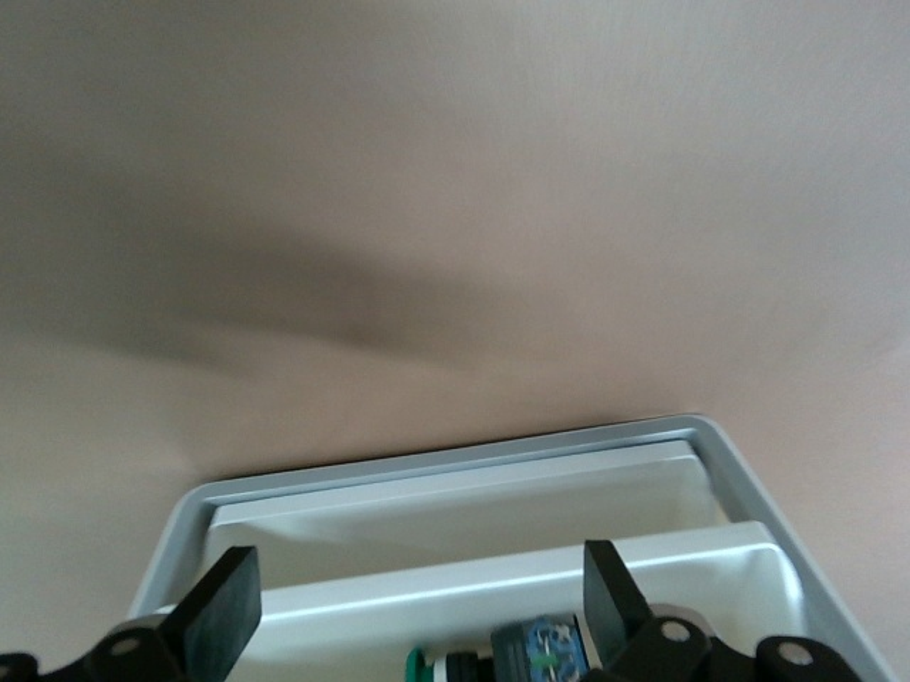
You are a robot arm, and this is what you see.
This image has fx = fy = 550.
Q1. How far away along the pointing direction is the button at 498,661 from the gripper fingertips?
A1. 5.3 cm

Q2. In your own frame, how far and which ways do you need to move to touch the white drawer tray at 683,556?
A2. right: 9.6 cm, down: 2.2 cm and forward: 4.4 cm

Q3. How far sideways must you move the gripper to be aligned with the button at 498,661?
A3. right: 2.6 cm

